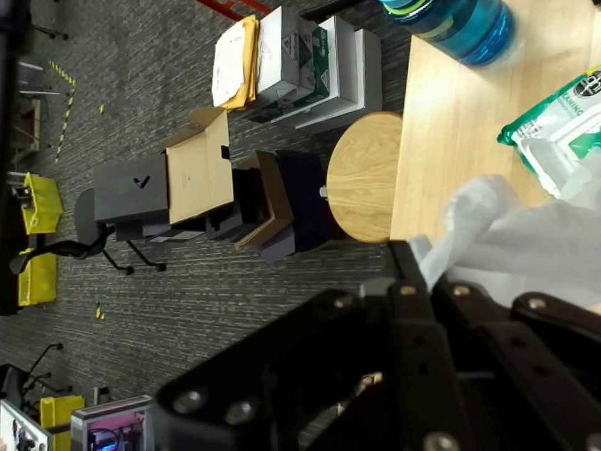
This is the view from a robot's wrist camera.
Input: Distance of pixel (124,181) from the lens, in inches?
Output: That's 82 in.
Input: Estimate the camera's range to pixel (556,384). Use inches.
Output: I'd say 3 in.
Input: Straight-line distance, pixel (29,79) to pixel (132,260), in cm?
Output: Around 425 cm.
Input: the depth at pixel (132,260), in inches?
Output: 162 in, roughly.
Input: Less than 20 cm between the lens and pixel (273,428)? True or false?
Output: True
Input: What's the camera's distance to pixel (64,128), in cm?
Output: 560 cm from the camera.
